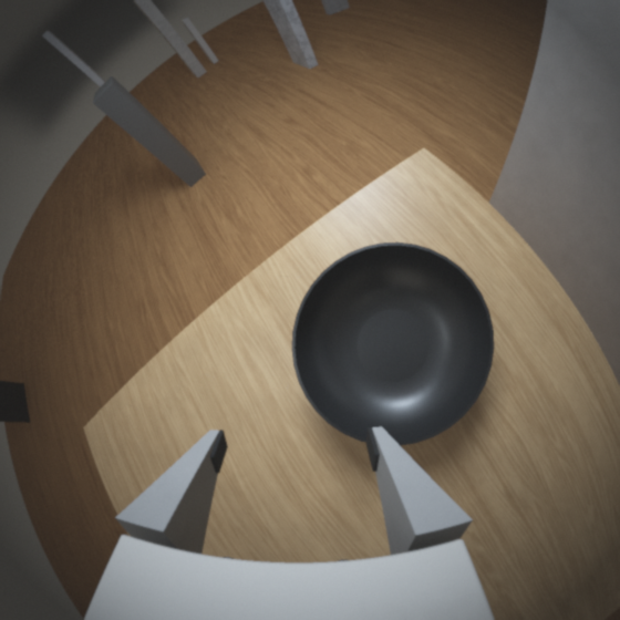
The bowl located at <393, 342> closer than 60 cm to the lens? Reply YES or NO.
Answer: YES.
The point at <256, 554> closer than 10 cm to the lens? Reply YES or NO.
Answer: NO.
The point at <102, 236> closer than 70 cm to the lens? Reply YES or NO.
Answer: NO.
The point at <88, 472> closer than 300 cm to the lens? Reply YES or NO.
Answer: YES.
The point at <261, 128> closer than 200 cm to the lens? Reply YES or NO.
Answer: YES.
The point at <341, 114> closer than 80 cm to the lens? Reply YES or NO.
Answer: NO.
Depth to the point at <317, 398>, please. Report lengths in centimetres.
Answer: 24.5 cm.
